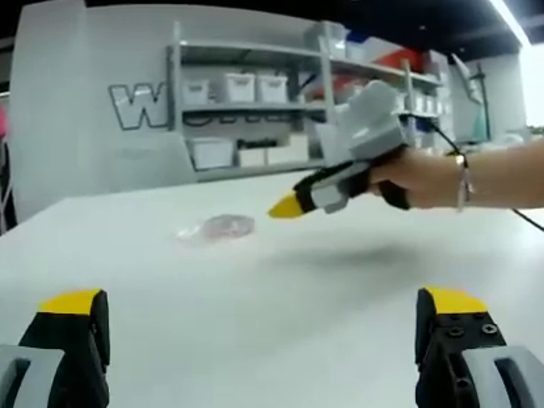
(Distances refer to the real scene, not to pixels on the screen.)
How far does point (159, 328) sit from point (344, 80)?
382.8 cm

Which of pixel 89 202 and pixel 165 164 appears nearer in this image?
pixel 89 202

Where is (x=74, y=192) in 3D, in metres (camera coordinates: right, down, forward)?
(-1.861, -0.060, 2.145)

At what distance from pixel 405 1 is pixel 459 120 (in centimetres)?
269.6

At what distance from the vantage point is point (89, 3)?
6.089 feet

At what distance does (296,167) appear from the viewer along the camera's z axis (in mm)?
2729

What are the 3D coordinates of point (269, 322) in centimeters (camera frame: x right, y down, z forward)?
(-0.1, 9.5, 21.0)

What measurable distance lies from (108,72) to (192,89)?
94.6 centimetres

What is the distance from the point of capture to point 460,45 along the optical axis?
3.722m

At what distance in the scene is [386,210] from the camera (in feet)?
1.673

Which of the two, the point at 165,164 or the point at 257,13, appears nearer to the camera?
the point at 165,164

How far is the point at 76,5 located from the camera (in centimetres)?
175.4

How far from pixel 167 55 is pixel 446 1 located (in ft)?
12.166

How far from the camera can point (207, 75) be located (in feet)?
8.549

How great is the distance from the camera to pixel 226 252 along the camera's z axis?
36.8 cm

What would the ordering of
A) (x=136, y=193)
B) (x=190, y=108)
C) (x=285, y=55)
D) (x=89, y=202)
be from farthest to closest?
(x=285, y=55)
(x=190, y=108)
(x=136, y=193)
(x=89, y=202)

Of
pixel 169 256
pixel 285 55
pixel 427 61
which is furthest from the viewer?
pixel 427 61

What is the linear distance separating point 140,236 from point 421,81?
4.611m

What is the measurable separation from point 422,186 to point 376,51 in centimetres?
462.1

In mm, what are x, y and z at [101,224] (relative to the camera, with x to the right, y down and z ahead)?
(-371, 55, 528)

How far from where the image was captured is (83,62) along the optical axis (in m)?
1.981

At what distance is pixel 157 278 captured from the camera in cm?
29.0

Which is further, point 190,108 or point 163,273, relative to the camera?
point 190,108
